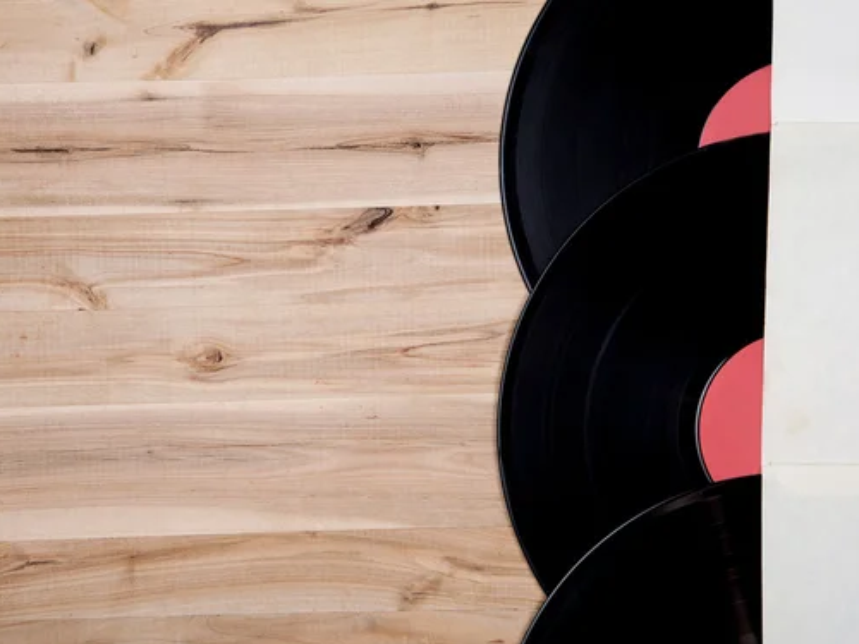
**Question:** At what distance from the camera does the vinyl record at (633, 352) appear?
[A] 21.9 inches
[B] 37.1 inches
**Answer:** [A]

